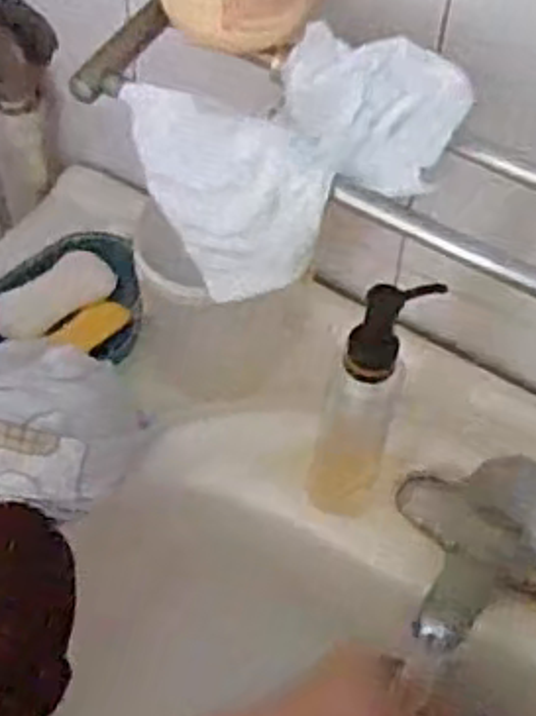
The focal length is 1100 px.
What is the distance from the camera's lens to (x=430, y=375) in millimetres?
674

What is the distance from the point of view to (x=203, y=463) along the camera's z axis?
2.149ft

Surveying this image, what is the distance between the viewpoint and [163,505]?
2.115 ft

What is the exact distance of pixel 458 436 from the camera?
677mm

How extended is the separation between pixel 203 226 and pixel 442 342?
0.641ft

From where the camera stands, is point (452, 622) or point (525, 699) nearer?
point (452, 622)

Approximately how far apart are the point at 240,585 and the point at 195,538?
0.04 metres

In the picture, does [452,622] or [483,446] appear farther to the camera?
[483,446]

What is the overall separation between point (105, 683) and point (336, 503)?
0.562 ft

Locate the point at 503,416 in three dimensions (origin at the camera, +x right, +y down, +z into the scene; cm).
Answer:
(14.3, 3.7, 67.3)

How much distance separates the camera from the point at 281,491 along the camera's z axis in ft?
2.17

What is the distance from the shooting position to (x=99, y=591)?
2.051 feet

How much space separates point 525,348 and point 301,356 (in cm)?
13.6

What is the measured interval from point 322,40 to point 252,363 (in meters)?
0.23

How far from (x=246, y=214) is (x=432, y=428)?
221mm

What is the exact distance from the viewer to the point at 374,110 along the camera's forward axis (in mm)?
520

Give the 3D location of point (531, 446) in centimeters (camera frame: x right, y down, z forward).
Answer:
(15.9, 5.4, 67.3)

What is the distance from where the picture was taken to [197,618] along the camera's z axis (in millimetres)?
639

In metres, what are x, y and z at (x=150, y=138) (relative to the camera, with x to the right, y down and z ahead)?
(-0.057, -0.104, 0.533)

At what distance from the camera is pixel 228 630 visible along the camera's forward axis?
0.64 metres
